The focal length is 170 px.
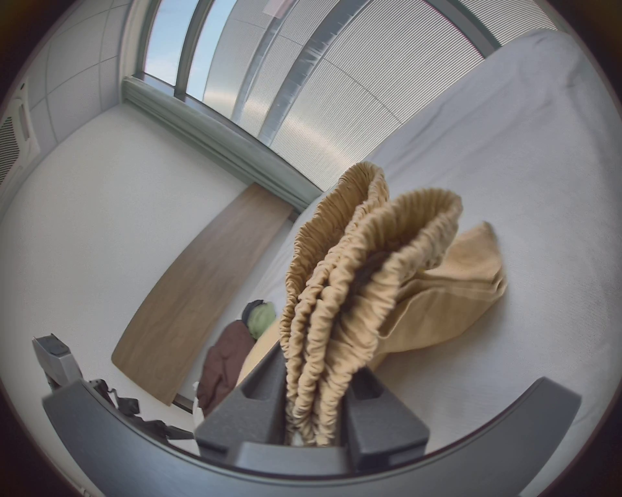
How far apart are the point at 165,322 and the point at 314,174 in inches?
50.67

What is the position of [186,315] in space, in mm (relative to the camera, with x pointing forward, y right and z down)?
(708, -641, 345)

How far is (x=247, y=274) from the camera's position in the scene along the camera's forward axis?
95.9 centimetres

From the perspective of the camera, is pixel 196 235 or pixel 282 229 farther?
pixel 282 229

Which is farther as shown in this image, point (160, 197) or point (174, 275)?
point (160, 197)

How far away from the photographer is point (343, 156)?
974 millimetres

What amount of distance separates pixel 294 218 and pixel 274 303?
0.932 meters

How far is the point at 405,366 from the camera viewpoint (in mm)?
109

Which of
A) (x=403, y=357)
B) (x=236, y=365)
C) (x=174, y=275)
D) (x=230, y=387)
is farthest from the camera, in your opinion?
(x=174, y=275)

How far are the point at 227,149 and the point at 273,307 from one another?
1.189m

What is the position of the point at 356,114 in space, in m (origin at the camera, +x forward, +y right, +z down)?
(0.768, 0.256, -0.750)

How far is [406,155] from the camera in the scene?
1.191ft

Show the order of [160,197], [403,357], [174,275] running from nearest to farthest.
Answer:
[403,357] < [174,275] < [160,197]

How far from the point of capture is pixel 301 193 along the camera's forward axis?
3.866 ft

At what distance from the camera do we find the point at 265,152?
1087 mm

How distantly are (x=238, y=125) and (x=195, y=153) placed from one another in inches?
17.58

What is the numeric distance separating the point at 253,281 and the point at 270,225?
414 millimetres

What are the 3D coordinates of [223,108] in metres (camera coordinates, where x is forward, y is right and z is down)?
(0.978, -0.677, -1.093)

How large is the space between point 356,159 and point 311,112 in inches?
15.74

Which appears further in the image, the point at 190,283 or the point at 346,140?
the point at 346,140

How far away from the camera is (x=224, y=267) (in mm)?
910

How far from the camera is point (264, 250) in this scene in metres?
1.071

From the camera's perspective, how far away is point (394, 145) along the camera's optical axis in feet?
1.661
